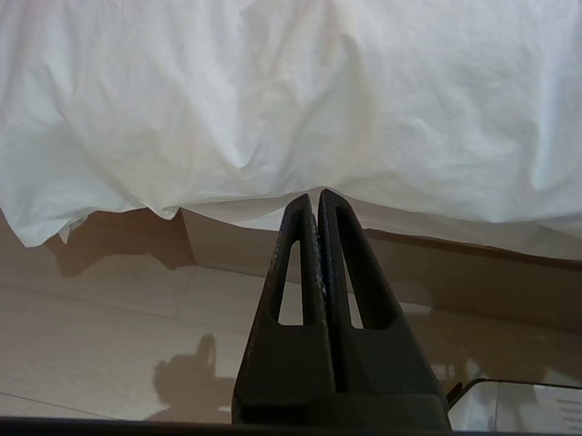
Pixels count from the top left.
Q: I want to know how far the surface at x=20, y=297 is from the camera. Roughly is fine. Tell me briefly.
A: 79 centimetres, roughly.
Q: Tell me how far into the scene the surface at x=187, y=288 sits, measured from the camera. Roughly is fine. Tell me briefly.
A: Depth: 82 centimetres.
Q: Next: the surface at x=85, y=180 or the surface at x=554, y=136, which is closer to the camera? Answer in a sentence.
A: That would be the surface at x=554, y=136.
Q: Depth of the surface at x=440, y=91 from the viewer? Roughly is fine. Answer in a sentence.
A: I'd say 36 centimetres.
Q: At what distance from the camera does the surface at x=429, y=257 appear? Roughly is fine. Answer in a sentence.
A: The depth is 69 centimetres.
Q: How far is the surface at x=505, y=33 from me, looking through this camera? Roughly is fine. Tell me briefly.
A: 35 centimetres, roughly.
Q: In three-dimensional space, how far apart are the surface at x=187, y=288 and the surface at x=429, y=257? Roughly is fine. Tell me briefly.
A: roughly 48 centimetres
